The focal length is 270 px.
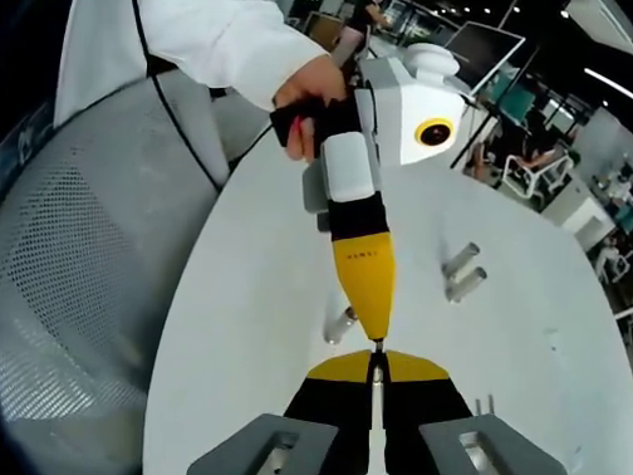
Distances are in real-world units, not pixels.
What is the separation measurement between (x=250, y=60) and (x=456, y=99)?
0.535 feet

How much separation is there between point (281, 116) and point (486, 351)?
0.370 metres

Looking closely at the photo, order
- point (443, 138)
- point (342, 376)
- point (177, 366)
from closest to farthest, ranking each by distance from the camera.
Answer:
1. point (342, 376)
2. point (443, 138)
3. point (177, 366)

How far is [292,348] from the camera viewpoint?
241mm

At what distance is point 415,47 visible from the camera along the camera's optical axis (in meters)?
0.140

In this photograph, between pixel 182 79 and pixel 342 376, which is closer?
pixel 342 376

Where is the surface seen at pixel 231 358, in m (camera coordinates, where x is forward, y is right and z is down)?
(0.219, -0.082, 0.109)

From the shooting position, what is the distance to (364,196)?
0.388 feet

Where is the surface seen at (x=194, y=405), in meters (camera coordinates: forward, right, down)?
(0.180, -0.114, 0.142)

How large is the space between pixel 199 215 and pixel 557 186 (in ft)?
13.041

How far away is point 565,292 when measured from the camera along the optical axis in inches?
17.12

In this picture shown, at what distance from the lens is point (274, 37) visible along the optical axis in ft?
0.563

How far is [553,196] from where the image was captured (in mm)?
2466

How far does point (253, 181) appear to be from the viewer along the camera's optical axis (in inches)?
14.70

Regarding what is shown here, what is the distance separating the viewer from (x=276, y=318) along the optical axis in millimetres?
257

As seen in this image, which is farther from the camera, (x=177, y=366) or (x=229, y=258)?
(x=229, y=258)

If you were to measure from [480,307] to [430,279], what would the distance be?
0.319 feet

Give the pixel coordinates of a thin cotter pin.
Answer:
(379, 346)
